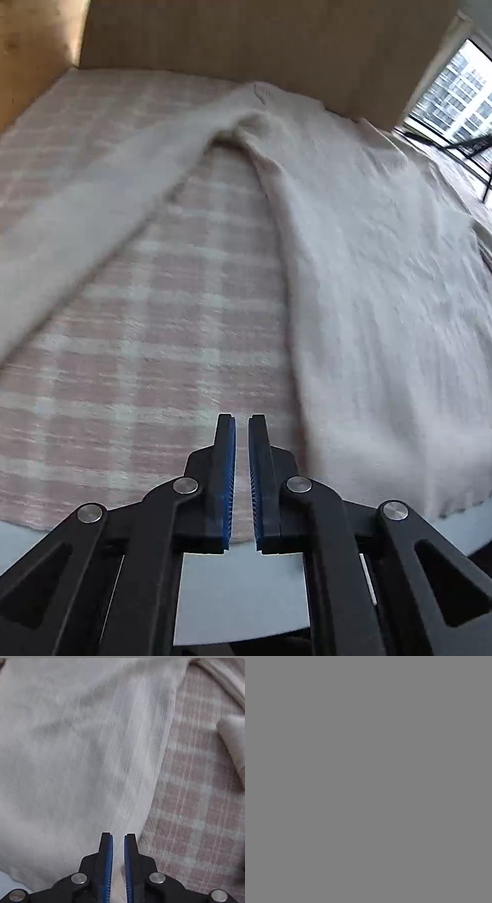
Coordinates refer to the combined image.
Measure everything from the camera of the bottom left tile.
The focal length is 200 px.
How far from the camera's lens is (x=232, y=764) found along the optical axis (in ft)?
0.693

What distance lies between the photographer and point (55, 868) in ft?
0.675

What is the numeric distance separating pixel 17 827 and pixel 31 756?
0.096m

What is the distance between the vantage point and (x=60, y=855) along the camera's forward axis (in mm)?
208

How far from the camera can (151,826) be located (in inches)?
8.23

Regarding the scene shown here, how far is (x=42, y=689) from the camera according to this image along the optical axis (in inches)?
11.12

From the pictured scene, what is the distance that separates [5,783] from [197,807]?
9.68 inches

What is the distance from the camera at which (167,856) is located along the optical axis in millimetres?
198

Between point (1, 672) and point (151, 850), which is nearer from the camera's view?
point (151, 850)

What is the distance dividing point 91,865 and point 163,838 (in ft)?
0.417

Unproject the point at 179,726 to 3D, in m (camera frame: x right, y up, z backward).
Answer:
(0.068, 0.064, -0.229)

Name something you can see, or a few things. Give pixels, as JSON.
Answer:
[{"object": "cream knit sweater", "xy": [65, 738]}]

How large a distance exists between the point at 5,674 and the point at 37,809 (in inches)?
11.92

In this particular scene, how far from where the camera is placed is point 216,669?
0.239 meters

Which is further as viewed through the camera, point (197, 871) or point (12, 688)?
point (12, 688)

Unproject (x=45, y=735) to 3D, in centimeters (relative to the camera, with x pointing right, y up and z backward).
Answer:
(-10.4, 6.2, -25.6)

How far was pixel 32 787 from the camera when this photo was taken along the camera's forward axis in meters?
0.238
